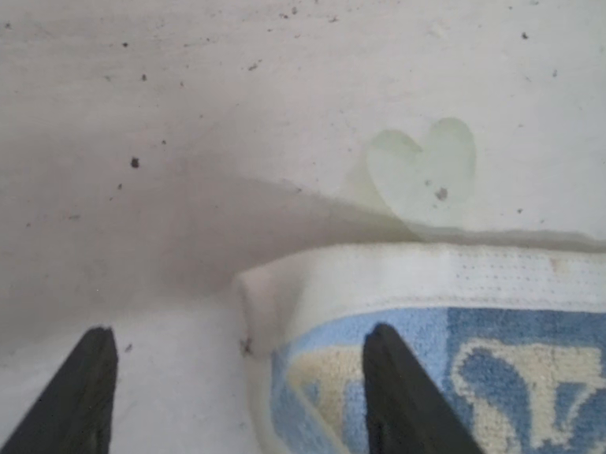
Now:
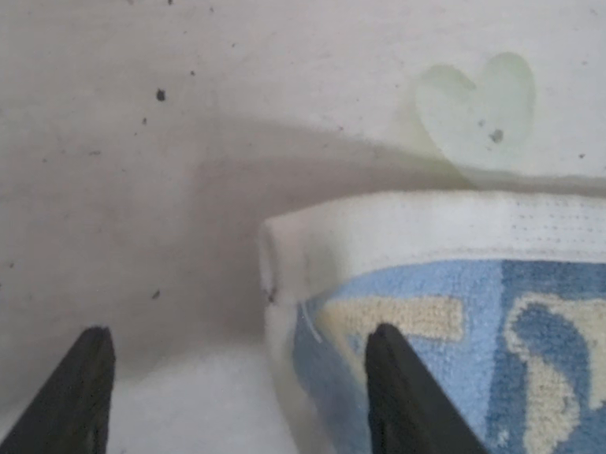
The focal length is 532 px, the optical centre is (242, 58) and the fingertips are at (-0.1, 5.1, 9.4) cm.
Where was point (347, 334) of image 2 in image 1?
[307, 383]
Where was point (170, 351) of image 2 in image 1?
[141, 401]
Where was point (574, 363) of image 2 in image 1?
[515, 405]
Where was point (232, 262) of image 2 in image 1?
[199, 316]
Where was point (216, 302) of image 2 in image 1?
[185, 353]
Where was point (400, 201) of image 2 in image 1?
[354, 253]
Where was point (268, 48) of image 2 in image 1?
[232, 118]
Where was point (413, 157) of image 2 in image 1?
[365, 214]
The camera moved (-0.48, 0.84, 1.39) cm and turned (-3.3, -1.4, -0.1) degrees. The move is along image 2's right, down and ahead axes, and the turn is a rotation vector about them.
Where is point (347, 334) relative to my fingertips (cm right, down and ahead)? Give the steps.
Same point in image 1: (307, 383)
Lens distortion: small
With the camera's turn undone = (307, 383) rotated by (3.3, 1.4, 0.1) degrees = (317, 343)
Shift in x = 317 − 347 = -30 px
Pixels from centre = 317 − 242 = 75 px
Depth = (focal length × move right − pixels from centre × move ahead) ÷ shift = (532 × (-0.48) − 75 × 1.39) ÷ (-30) = (-255.36 − 104.25) ÷ (-30) = -359.61 ÷ (-30) = 12.0 cm
Right of the camera ≈ 2.4 cm
Down from the camera ≈ 5.8 cm
Offset = (right, down, depth) − fingertips = (2.4, 5.8, 12.0) − (-0.1, 5.1, 9.4) = (2.5, 0.7, 2.6) cm
Between the fingers? no
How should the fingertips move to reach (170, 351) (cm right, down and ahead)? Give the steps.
Same point in image 1: (141, 401)
Lens distortion: small
With the camera's turn undone = (141, 401) rotated by (3.3, 1.4, 0.1) degrees = (157, 358)
Shift in x = 157 − 170 = -13 px
Pixels from centre = 157 − 242 = -85 px
Depth = (focal length × move right − pixels from centre × move ahead) ÷ shift = (532 × (-0.48) − (-85) × 1.39) ÷ (-13) = (-255.36 − (-118.15)) ÷ (-13) = -137.21 ÷ (-13) = 10.6 cm
Right of the camera ≈ -1.4 cm
Down from the camera ≈ 5.5 cm
Offset = (right, down, depth) − fingertips = (-1.4, 5.5, 10.6) − (-0.1, 5.1, 9.4) = (-1.3, 0.4, 1.2) cm
Between the fingers? maybe
